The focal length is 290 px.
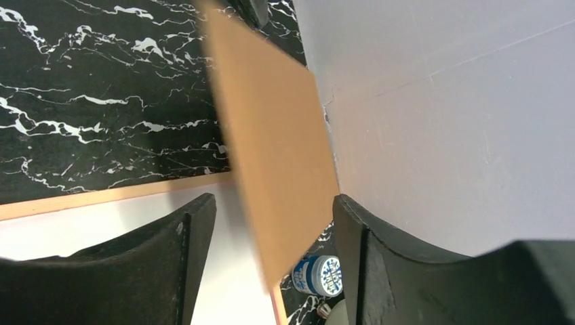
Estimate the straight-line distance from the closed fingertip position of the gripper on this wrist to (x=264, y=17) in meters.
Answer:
0.158

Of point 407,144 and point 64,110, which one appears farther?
point 407,144

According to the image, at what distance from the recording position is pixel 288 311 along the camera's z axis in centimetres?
49.4

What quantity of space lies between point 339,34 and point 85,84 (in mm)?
482

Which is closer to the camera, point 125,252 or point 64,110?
point 125,252

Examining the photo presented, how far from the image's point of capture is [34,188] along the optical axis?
316mm

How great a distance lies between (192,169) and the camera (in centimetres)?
43.7

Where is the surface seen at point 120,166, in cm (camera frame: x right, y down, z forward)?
(-21.5, 0.1, 37.5)

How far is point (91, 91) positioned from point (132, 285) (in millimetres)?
391

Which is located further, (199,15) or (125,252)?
(199,15)

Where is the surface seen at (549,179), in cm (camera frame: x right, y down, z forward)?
(36.6, 1.9, 40.7)

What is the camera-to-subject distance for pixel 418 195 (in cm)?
53.6

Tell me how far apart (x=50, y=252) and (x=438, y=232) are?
0.560 metres

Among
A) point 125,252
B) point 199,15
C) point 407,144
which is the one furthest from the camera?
point 407,144

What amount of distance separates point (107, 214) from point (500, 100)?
56.5 centimetres

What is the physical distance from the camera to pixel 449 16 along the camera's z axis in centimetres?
47.7

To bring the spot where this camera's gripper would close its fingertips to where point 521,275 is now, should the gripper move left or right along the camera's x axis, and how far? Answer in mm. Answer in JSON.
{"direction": "right", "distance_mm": 37}

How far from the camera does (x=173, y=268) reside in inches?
3.66

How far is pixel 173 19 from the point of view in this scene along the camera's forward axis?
46.8cm

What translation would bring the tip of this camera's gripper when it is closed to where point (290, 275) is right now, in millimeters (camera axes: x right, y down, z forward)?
(12, 176, 367)

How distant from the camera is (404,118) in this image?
21.40 inches

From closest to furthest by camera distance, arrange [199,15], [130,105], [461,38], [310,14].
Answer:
1. [130,105]
2. [461,38]
3. [199,15]
4. [310,14]

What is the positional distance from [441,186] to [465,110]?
133 mm

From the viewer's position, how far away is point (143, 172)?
1.283 feet

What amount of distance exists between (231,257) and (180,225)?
1.205 ft

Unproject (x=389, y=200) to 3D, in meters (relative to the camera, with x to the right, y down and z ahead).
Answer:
(0.200, 0.068, 0.578)

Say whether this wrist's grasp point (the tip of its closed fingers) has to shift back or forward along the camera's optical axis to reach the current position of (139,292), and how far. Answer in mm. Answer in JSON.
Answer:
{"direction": "back", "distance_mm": 77}
